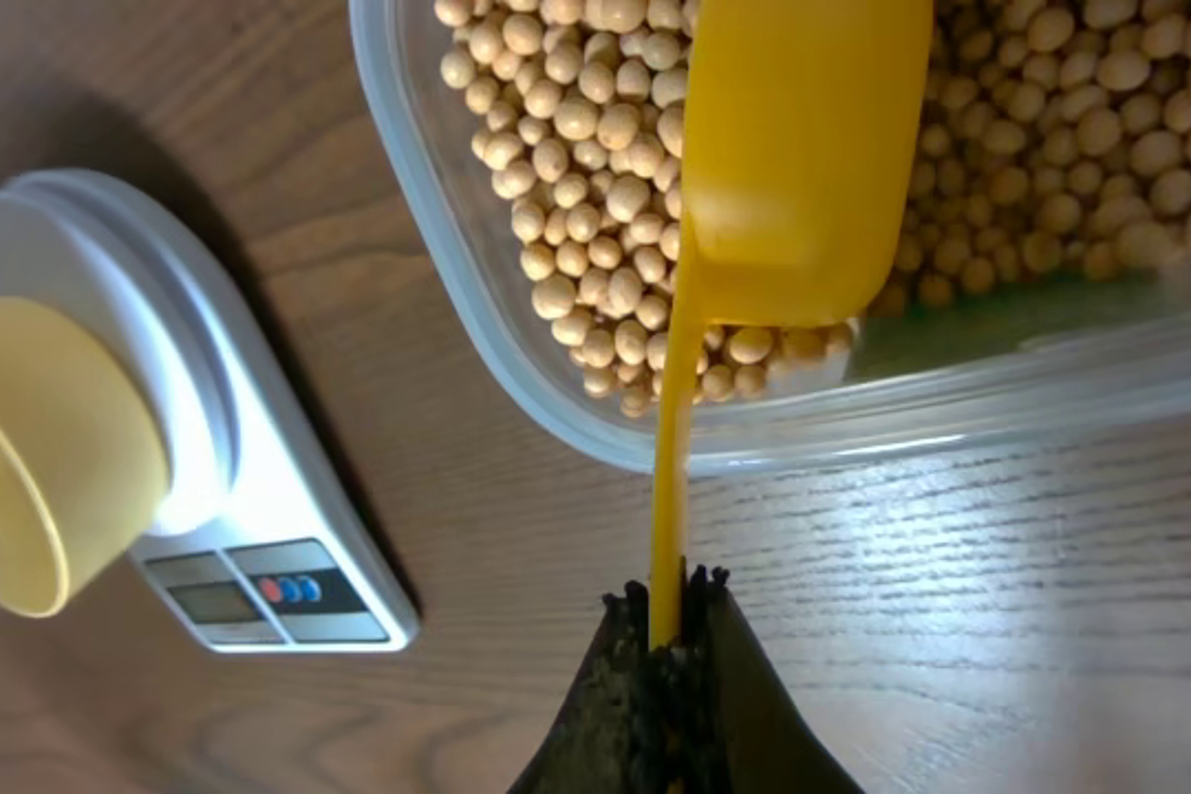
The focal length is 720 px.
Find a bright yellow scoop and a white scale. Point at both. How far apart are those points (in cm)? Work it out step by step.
Bright yellow scoop: at (810, 67), depth ≈ 9.7 cm
White scale: at (254, 554), depth ≈ 29.8 cm
Offset across the image ≈ 21.8 cm
Depth offset = 29.8 − 9.7 = 20.1 cm
Straight-line distance = √(offset across the image² + depth offset²) = √(21.8² + 20.1²) = 29.7 cm
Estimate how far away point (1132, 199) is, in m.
0.109
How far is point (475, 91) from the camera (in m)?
0.127
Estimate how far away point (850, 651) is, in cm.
21.9
